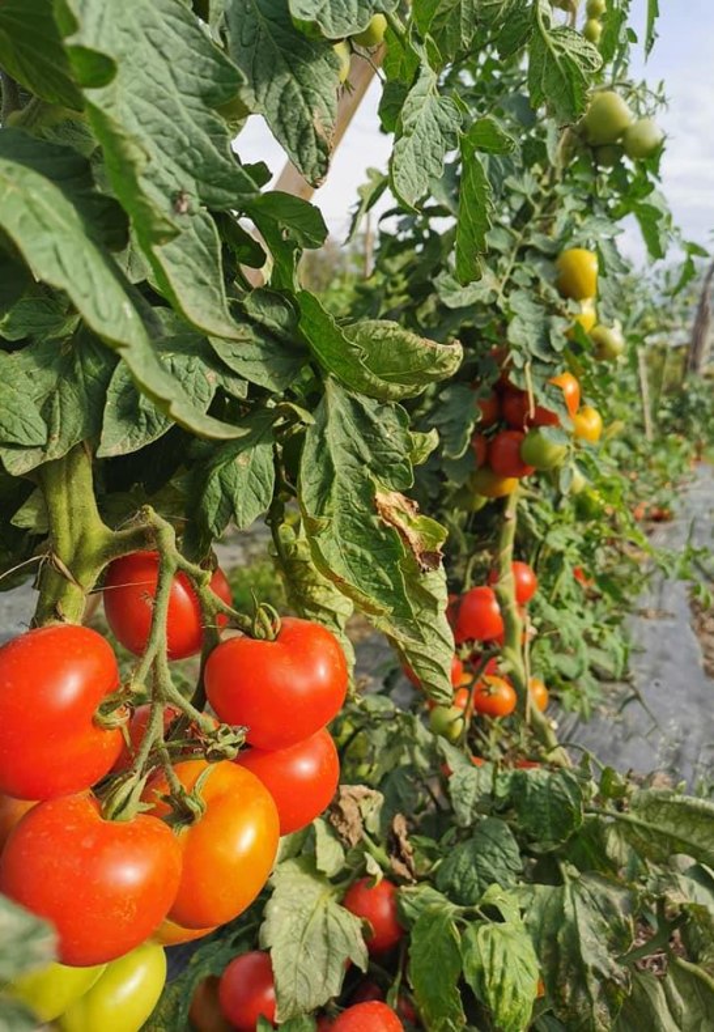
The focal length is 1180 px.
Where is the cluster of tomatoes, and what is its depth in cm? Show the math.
Pixel: (479, 663)
Endpoints: (459, 739), (513, 563)
Apparent size = sqrt((513 - 459)^2 + (739 - 563)^2) = 184 px
True size ≈ 19.2 cm
Depth = focal length * true size / apparent size = 1180 * 19.2 / 184 = 123.1 cm
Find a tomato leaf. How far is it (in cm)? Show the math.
Pixel: (309, 938)
Endpoints: (302, 860), (313, 1009)
Apparent size = sqrt((313 - 302)^2 + (1009 - 860)^2) = 149 px
True size ≈ 10.2 cm
Depth = focal length * true size / apparent size = 1180 * 10.2 / 149 = 80.8 cm
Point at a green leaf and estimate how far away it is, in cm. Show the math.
Pixel: (375, 529)
Endpoints: (326, 382), (436, 696)
Apparent size = sqrt((436 - 326)^2 + (696 - 382)^2) = 333 px
True size ≈ 15.0 cm
Depth = focal length * true size / apparent size = 1180 * 15.0 / 333 = 53.2 cm
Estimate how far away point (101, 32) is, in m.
0.379
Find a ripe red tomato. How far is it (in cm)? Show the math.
Pixel: (220, 841)
Endpoints: (219, 924), (221, 760)
Apparent size = sqrt((221 - 219)^2 + (924 - 760)^2) = 164 px
True size ≈ 6.9 cm
Depth = focal length * true size / apparent size = 1180 * 6.9 / 164 = 49.6 cm
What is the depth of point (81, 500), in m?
0.514
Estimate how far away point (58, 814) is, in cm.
46.1
